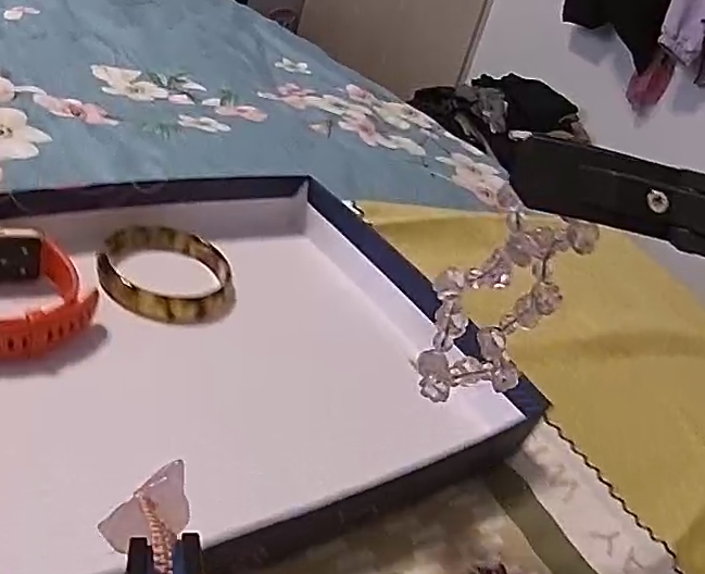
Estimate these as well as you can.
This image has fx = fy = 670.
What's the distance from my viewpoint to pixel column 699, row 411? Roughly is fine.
around 0.40 metres

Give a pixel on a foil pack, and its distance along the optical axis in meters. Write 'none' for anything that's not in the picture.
none

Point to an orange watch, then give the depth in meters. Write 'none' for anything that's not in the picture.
column 0, row 292, 0.25 metres

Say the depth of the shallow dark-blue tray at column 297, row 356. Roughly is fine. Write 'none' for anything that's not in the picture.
around 0.29 metres

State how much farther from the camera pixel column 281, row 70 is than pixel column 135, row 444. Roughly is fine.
around 0.84 metres

